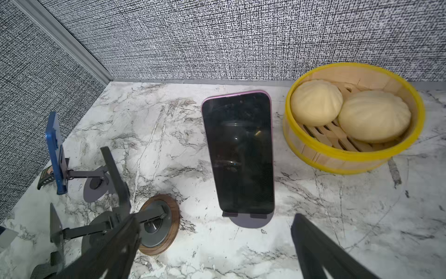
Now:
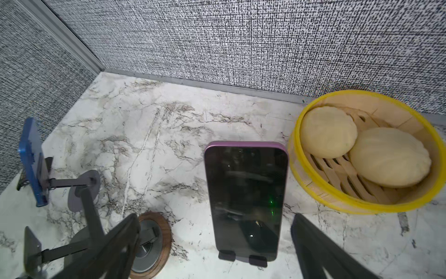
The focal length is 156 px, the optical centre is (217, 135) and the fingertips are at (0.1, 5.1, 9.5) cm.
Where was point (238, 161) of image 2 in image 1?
[230, 110]
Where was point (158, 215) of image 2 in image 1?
[167, 196]
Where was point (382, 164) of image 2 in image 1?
[366, 120]
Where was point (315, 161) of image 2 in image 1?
[307, 130]
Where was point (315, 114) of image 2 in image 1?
[303, 87]
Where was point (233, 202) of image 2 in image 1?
[230, 153]
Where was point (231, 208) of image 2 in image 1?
[229, 159]
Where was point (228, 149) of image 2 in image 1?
[220, 100]
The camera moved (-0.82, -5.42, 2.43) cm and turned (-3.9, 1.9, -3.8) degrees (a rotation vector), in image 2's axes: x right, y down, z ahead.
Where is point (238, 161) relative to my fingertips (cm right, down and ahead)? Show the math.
In image 1: (230, 110)
Lens distortion: small
With the camera's turn undone = (230, 110) rotated by (3.9, -1.9, 3.8) degrees = (227, 100)
Shift in y = 100 − 161 = -61 px
Pixels from centre = 100 − 135 = -35 px
Depth = (focal length × move down − pixels from centre × move ahead) ÷ shift = (156 × (-5.42) − (-35) × 2.43) ÷ (-61) = (-845.52 − (-85.05)) ÷ (-61) = -760.47 ÷ (-61) = 12.5 cm
Right of the camera = (x − centre x) × depth ÷ focal length = (238 − 217) × 12.5 ÷ 156 = 1.7 cm
Down from the camera = (y − centre y) × depth ÷ focal length = (161 − 135) × 12.5 ÷ 156 = 2.1 cm
From the fingertips = (right, down, depth) − fingertips = (1.7, 2.1, 12.5) − (0.1, 5.1, 9.5) = (1.6, -3.0, 3.0) cm
If I closed now, would that point be between the fingertips? no
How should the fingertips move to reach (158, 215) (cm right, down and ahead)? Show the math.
In image 1: (167, 196)
Lens distortion: small
With the camera's turn undone = (167, 196) rotated by (3.9, -1.9, 3.8) degrees = (159, 181)
Shift in y = 181 − 215 = -34 px
Pixels from centre = 181 − 135 = 46 px
Depth = (focal length × move down − pixels from centre × move ahead) ÷ shift = (156 × (-5.42) − 46 × 2.43) ÷ (-34) = (-845.52 − 111.78) ÷ (-34) = -957.3 ÷ (-34) = 28.2 cm
Right of the camera ≈ -10.6 cm
Down from the camera ≈ 13.6 cm
From the fingertips = (right, down, depth) − fingertips = (-10.6, 13.6, 28.2) − (0.1, 5.1, 9.5) = (-10.7, 8.5, 18.7) cm
If I closed now, would that point be between the fingertips? no
